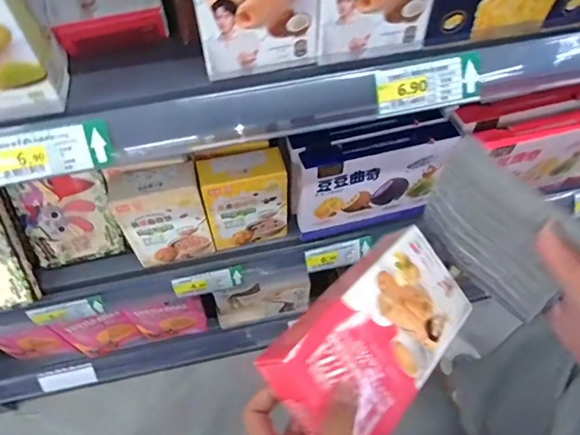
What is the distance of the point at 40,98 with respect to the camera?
32.1 centimetres

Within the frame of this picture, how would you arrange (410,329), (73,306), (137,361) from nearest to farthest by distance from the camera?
1. (410,329)
2. (73,306)
3. (137,361)

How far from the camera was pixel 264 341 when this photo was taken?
0.808 m

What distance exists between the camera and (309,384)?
11.30 inches

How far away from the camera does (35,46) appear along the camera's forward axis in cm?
29.4

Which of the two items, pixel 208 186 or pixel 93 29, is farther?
pixel 208 186

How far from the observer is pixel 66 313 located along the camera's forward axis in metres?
0.562

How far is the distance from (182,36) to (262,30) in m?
0.096

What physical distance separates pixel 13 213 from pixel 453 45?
1.676ft

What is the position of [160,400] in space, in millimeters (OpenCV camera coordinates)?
(-255, 359, 842)

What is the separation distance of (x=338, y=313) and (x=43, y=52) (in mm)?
285

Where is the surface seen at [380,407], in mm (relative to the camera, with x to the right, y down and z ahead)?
(62, 132, 305)

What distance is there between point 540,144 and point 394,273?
28.4cm

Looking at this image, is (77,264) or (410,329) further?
(77,264)

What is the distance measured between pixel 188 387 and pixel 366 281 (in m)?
0.649

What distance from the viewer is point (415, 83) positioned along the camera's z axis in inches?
14.81

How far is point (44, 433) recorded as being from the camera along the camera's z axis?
82.1cm

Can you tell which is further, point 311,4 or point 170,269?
point 170,269

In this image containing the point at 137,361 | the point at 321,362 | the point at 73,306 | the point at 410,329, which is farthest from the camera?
the point at 137,361

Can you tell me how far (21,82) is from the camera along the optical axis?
304 millimetres

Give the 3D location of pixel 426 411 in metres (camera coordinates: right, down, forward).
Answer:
(0.255, 0.364, 0.830)

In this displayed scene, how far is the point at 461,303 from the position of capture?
38.1cm

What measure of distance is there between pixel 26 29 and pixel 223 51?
0.136 metres
